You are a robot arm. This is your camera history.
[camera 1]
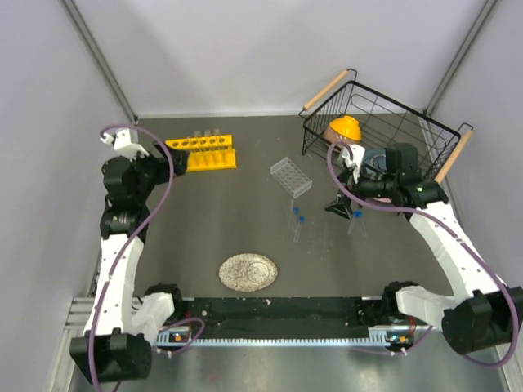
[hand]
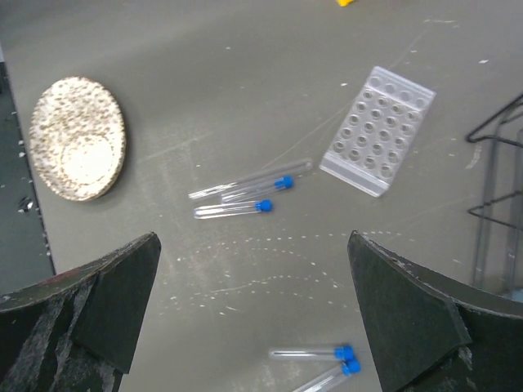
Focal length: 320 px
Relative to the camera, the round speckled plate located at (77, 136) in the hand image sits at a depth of 390 mm.
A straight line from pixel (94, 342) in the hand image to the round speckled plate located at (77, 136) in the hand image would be 368 mm long.
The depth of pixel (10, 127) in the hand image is 400 mm.
